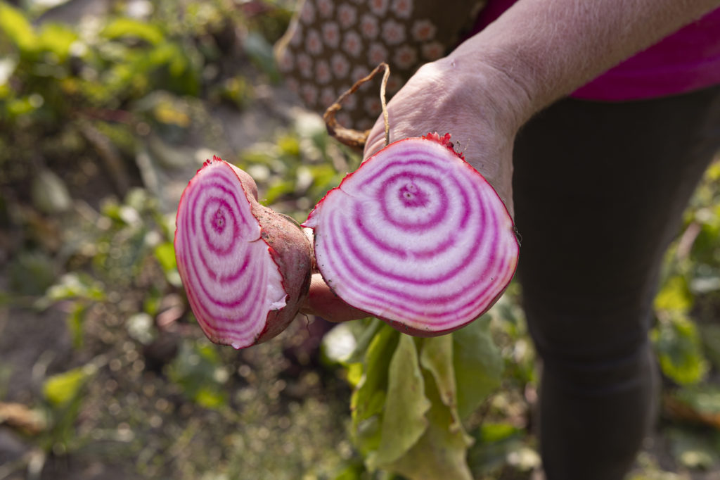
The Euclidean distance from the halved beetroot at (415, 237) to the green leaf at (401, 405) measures 17.3 cm.
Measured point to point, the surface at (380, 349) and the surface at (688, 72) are 23.7 cm apart.
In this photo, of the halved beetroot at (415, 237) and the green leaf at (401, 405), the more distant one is the green leaf.
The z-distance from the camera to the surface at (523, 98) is 46.1 cm.
